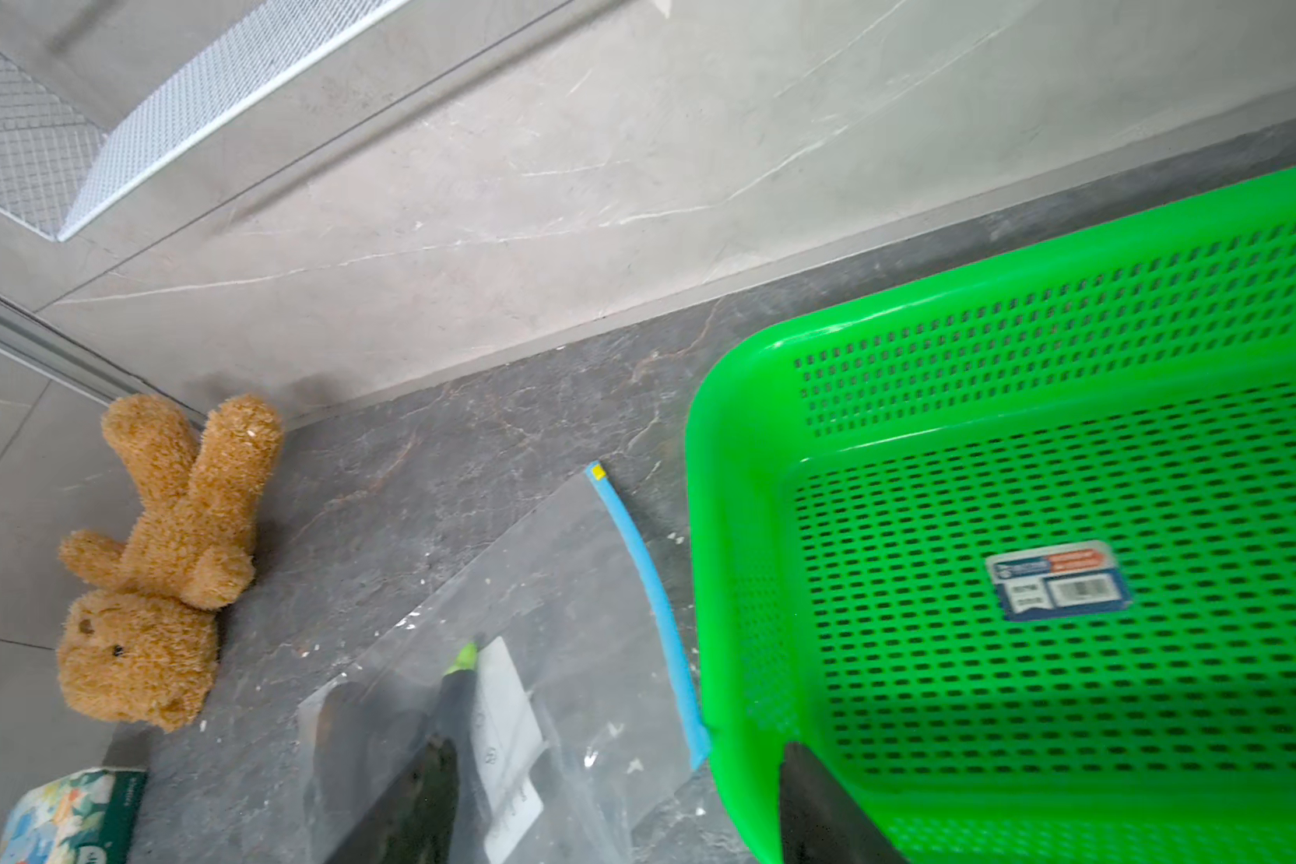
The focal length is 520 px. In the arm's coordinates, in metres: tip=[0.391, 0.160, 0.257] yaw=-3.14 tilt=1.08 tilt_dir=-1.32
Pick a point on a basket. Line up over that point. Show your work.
Basket: at (1129, 763)
Going straight down, the gripper lands at: (808, 806)
Gap right in the picture ≈ 0.142 m
Gap up in the picture ≈ 0.015 m
Picture right, in the arm's axes = (cos(yaw), sin(yaw)) = (cos(-3.14), sin(-3.14)) = (-1.000, -0.002)
Picture up, in the arm's axes = (-sin(yaw), cos(yaw)) = (0.002, -1.000)
Move = gap right × picture right + gap up × picture up = 0.142 × (-1.000, -0.002) + 0.015 × (0.002, -1.000) = (-0.142, -0.015) m
Goal = tip + move = (0.391, 0.160) + (-0.142, -0.015) = (0.249, 0.145) m
Distance to move = √((-0.142)² + (-0.015)²) = 0.143 m
Lined up to begin with (within 0.02 m)? 0.143 ≥ 0.02, so no
